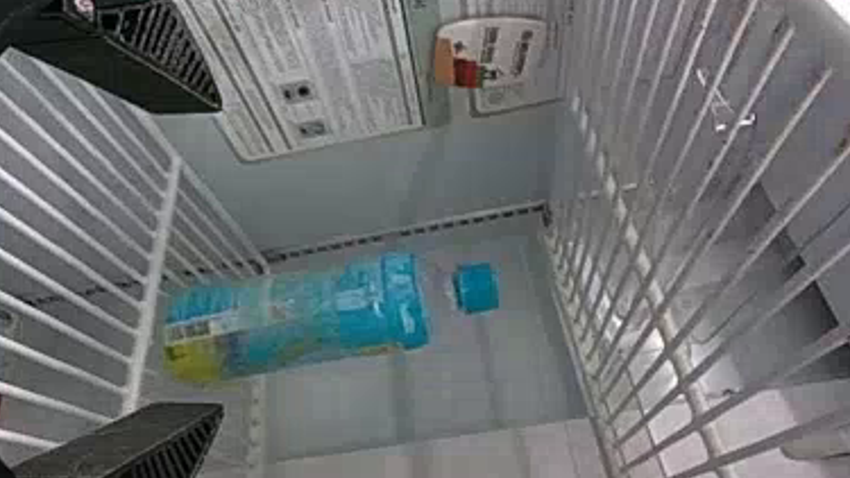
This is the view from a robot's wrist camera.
Q1. Is the small blue cap's width under 2 in? Return a boolean.
A1. True

Q2. What's the depth to the small blue cap?
A2. The camera sees the small blue cap at a depth of 11.4 in.

